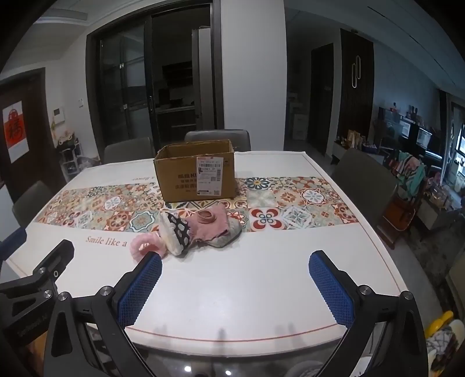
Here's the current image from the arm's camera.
Tell me how wide the white shipping label at (209, 168) is. I need it in cm.
7.3 centimeters.

depth of the white shipping label at (209, 168)
I need it in cm.
49.8 centimeters.

